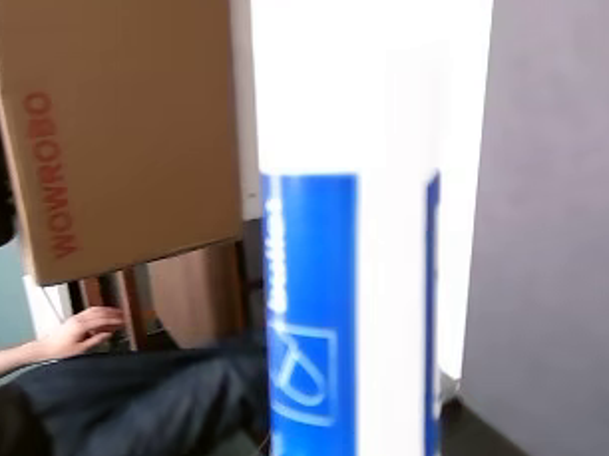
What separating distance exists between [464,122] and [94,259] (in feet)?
1.69

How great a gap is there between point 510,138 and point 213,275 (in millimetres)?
1641

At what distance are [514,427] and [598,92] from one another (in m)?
0.22

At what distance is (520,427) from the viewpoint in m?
0.42

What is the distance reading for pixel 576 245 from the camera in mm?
355

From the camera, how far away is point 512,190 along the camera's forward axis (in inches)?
15.28

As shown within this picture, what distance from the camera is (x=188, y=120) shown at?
765 millimetres

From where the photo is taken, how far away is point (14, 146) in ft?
2.27

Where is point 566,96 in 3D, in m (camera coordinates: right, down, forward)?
(0.133, -0.067, 0.341)

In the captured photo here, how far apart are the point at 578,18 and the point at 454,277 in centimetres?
18.8

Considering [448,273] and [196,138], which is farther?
[196,138]

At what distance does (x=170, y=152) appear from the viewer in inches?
30.41

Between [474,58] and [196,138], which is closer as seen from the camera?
[474,58]

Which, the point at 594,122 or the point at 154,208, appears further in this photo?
the point at 154,208

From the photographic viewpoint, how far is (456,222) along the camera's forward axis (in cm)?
43.8

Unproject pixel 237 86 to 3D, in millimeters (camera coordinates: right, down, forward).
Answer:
(-72, -154, 769)

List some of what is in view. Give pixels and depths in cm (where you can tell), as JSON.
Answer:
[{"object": "cardboard box", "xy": [80, 52], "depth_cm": 67.7}, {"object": "blue marker", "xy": [347, 349]}]

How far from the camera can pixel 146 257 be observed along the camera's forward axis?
2.717ft
